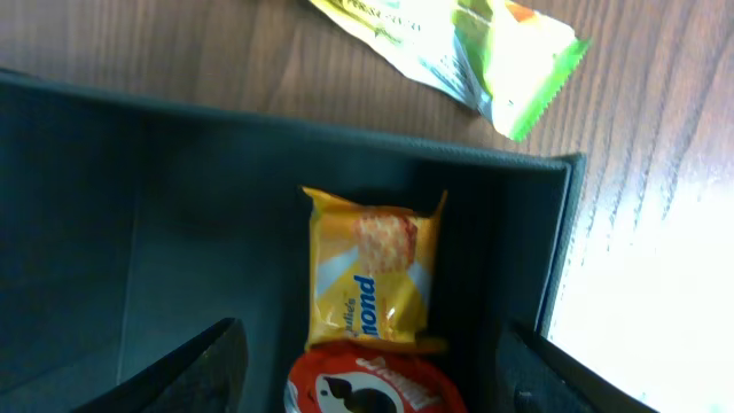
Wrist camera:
How far must the end effector travel sideways and vertically to aim directly at the Apollo packet at (485, 49)?
44 mm to the right / 64 mm up
How far ahead along the tool axis is the Apollo packet at (485, 49) from the TCP?
79 mm
Give me the depth of the yellow packet at (373, 241).
149 mm
